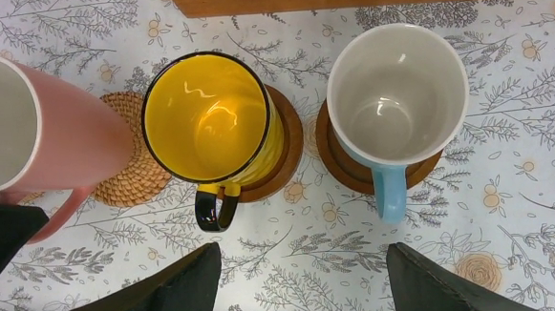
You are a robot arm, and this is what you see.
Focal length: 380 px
A vertical partition drawn in the image halfway between the yellow cup at (x=209, y=116) and the light blue cup at (x=397, y=97) splits the picture in two. Which part holds the light blue cup at (x=397, y=97): right or left?
Right

Would pulling the light blue cup at (x=397, y=97) toward the yellow cup at (x=209, y=116) mean dragging it to the right in the image?
No

With x growing to the right, is centre_x minus the woven tan coaster at (x=129, y=176)'s x less than zero?
No

